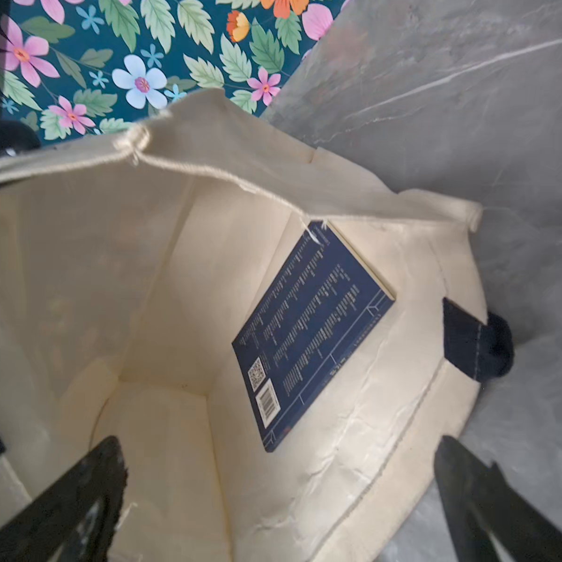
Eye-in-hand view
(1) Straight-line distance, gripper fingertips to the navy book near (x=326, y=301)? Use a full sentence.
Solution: The navy book near (x=326, y=301) sits 191 millimetres from the gripper's fingertips.
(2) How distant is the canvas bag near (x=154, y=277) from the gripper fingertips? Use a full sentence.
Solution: Distance from the claw tips to the canvas bag near (x=154, y=277) is estimated at 265 millimetres.
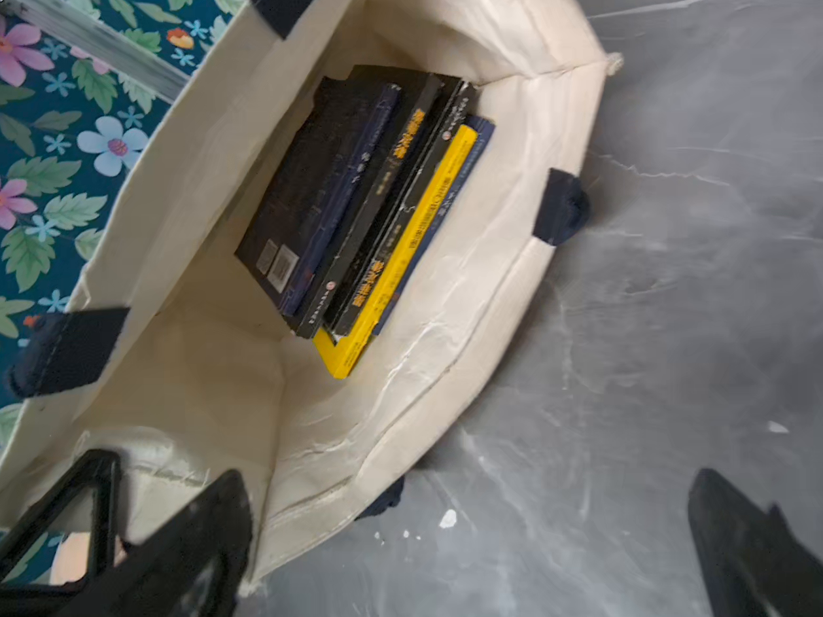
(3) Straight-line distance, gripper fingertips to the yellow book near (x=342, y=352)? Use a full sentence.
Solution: The yellow book near (x=342, y=352) sits 253 millimetres from the gripper's fingertips.
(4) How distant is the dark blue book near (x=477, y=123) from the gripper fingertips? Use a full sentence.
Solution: Distance from the claw tips to the dark blue book near (x=477, y=123) is estimated at 276 millimetres.
